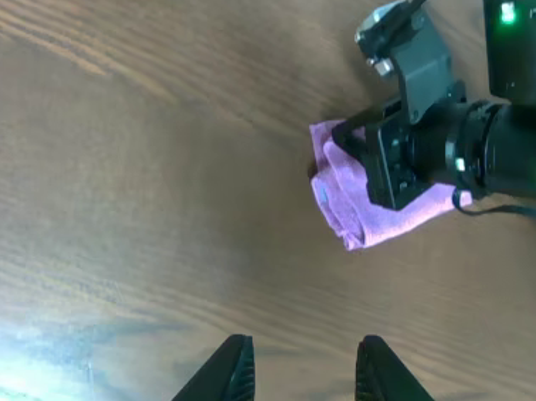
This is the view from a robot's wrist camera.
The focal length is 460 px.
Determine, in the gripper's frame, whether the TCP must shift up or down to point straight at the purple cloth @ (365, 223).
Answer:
down
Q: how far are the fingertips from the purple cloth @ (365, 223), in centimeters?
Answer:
31.7
